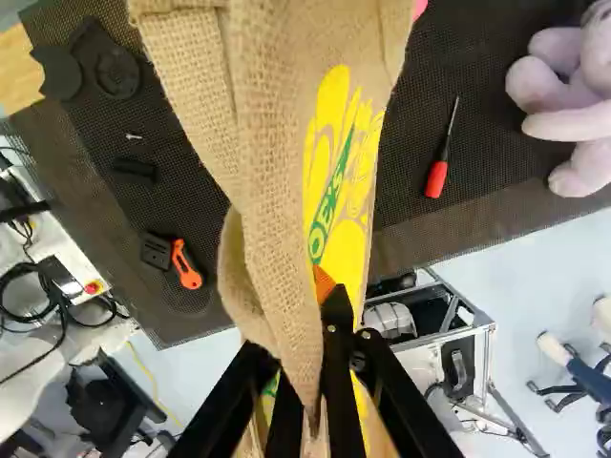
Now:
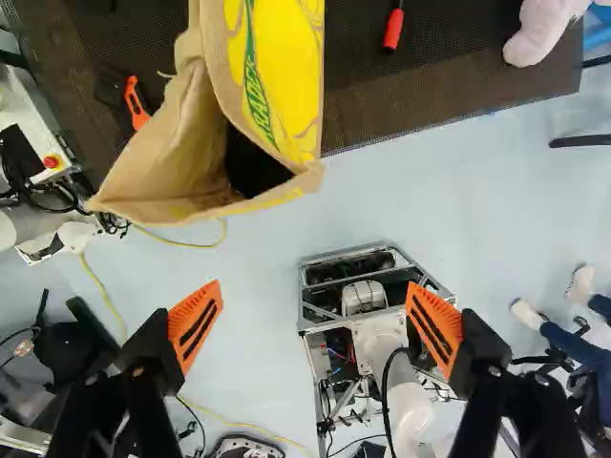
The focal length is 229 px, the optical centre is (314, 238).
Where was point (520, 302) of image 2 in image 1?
[546, 335]
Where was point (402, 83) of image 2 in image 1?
[444, 219]
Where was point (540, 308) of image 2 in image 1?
[566, 339]
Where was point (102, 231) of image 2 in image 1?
[139, 327]
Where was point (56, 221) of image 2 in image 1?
[98, 333]
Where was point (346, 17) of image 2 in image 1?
[388, 170]
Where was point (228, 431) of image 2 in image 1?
out of view
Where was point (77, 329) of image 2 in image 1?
[110, 387]
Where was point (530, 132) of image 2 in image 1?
hidden
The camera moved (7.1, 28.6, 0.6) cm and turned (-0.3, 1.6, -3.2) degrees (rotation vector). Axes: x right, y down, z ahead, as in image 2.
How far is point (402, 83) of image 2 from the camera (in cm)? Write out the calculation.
Same point in image 1: (444, 219)
Lens distortion: small
Without the rotation = (444, 219) rotated by (0.3, -1.6, 3.2) degrees = (437, 225)
Parallax in y = 225 - 83 = 142 px
Pixels from centre = 225 - 238 = -13 px
Depth = (focal length * move down - pixels from centre * move ahead) / parallax = (229 * 28.6 - (-13) * 0.6) / 142 = (6549.4 - (-7.8)) / 142 = 6557.2 / 142 = 46.2 cm
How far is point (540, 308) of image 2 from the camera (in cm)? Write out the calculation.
Same point in image 1: (566, 339)
Lens distortion: too large to triangulate
Depth: about 154.7 cm
